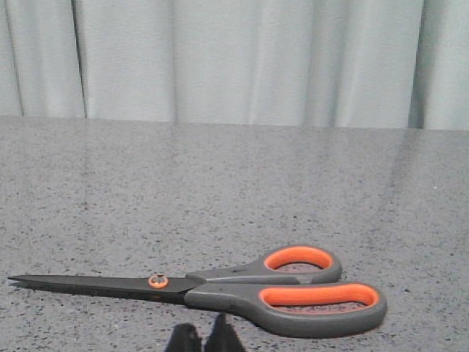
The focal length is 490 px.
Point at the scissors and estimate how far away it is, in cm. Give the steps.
Pixel: (214, 289)
Edge pixels: (56, 292), (380, 292)
Size in pixels = 380 - 56 = 324 px
Real size ≈ 17.3 cm
Distance = focal length * real size / size in pixels = 490 * 17.3 / 324 = 26.2 cm
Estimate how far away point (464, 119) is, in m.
0.616
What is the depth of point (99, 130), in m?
0.543
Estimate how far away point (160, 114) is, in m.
0.590
